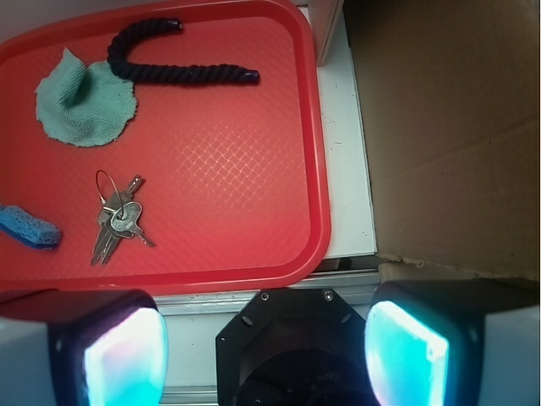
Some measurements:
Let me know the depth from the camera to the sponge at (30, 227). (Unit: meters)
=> Estimated at 0.26 meters.
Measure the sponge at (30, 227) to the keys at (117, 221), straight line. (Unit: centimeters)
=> It's about 8 centimeters.
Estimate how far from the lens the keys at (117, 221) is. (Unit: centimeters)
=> Looks like 28 centimeters.
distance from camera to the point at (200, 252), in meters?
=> Around 0.28 meters.
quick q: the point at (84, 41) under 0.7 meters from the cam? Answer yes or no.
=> yes
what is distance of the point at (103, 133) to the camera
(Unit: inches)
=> It's about 11 inches away.
